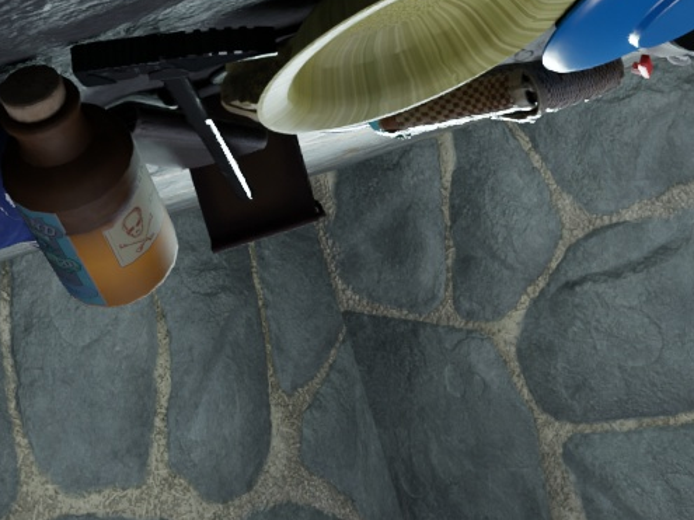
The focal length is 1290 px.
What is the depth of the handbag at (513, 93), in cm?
94.4
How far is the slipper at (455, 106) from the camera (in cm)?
107.3
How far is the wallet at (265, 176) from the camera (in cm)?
98.2
